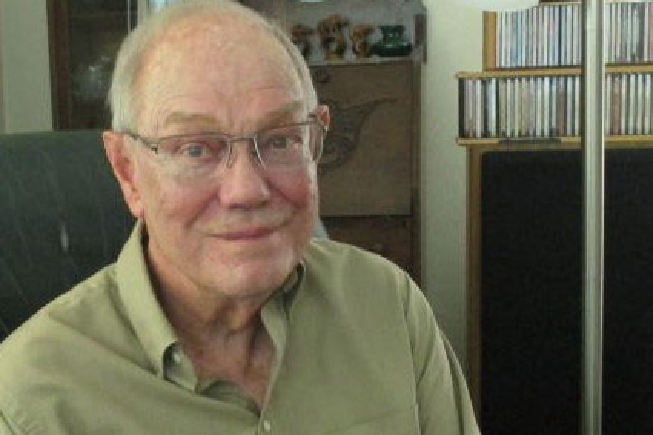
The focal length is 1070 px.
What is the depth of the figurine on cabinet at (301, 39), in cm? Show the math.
Endpoints: (308, 26), (305, 60)
Actual span ≈ 9.6 cm
Span in pixels = √((308 - 305)² + (60 - 26)²) = 34 px
Distance from the camera = focal length · actual span / span in pixels = 1070 · 9.6 / 34 = 302.1 cm
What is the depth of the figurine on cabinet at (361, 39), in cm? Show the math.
Endpoints: (361, 23), (361, 59)
Actual span ≈ 9.7 cm
Span in pixels = 59 - 23 = 36 px
Distance from the camera = focal length · actual span / span in pixels = 1070 · 9.7 / 36 = 288.3 cm
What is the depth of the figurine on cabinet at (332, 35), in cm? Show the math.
Endpoints: (332, 15), (332, 60)
Actual span ≈ 12.5 cm
Span in pixels = 60 - 15 = 45 px
Distance from the camera = focal length · actual span / span in pixels = 1070 · 12.5 / 45 = 297.2 cm
